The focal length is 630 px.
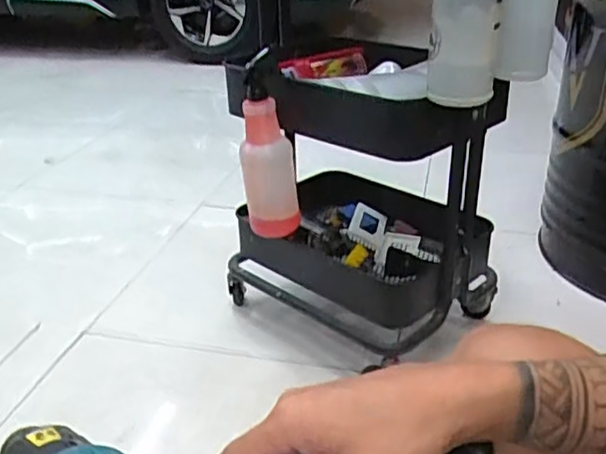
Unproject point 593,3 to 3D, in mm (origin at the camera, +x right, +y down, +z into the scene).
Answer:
(566, -434, 1218)

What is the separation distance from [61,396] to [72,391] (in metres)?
0.023

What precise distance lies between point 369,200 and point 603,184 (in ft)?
1.519

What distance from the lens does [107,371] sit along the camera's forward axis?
110.7 centimetres

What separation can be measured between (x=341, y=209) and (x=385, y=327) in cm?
34.5

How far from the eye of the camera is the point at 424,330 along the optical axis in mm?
1063

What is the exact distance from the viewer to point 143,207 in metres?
1.922

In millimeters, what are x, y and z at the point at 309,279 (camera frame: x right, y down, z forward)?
(11, 94, 1134)

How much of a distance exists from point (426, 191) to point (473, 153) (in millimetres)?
210

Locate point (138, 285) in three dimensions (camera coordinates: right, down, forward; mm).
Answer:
(-350, 124, 1335)

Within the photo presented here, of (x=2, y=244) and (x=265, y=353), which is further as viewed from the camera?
(x=2, y=244)

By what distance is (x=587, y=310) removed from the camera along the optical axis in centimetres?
132.4

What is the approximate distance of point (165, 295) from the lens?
132.6 centimetres

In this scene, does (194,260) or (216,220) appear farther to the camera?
(216,220)

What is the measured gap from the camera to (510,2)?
744mm

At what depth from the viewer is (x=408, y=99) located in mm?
837

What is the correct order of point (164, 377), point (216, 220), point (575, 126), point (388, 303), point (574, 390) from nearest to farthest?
point (574, 390) < point (388, 303) < point (164, 377) < point (575, 126) < point (216, 220)

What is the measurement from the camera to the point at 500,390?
0.295 meters

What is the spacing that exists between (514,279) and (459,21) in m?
0.894

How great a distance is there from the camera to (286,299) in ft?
3.818

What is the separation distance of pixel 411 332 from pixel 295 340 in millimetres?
263

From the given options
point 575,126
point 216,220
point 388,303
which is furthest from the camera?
point 216,220

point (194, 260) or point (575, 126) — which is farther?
point (194, 260)
